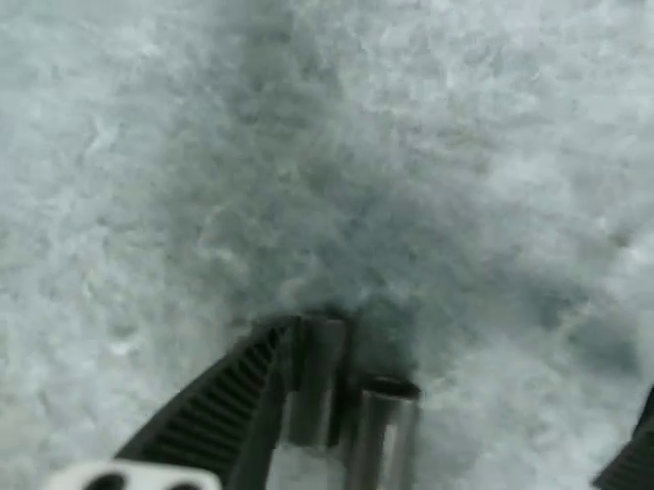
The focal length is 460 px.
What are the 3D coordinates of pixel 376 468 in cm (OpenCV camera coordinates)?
(0.9, 5.6, 11.5)

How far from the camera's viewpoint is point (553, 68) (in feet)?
0.387

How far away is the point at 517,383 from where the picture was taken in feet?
0.397

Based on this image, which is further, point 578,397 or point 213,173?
point 213,173

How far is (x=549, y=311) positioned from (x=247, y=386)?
0.254ft

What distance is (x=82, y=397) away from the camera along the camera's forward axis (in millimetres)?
152

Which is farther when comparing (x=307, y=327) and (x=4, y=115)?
(x=4, y=115)

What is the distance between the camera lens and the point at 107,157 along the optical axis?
0.148 m

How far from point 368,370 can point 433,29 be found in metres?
0.095

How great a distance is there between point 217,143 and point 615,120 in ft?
0.355

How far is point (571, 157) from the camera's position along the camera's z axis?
0.385ft

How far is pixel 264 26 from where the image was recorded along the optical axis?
0.442 feet

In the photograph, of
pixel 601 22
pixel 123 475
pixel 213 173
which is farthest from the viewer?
pixel 213 173

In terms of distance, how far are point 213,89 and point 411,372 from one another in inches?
3.98

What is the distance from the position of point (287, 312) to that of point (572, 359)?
0.253 ft

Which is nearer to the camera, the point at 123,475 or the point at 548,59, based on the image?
the point at 123,475

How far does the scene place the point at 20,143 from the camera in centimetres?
15.6

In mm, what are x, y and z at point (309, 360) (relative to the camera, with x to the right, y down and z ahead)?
(-8, 30, 120)

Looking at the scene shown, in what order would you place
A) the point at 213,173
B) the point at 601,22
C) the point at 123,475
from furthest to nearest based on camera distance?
the point at 213,173 → the point at 601,22 → the point at 123,475

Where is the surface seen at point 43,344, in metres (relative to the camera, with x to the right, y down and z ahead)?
(-0.099, 0.033, 0.154)

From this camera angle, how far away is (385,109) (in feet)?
0.419

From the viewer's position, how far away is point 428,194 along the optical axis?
12.6cm
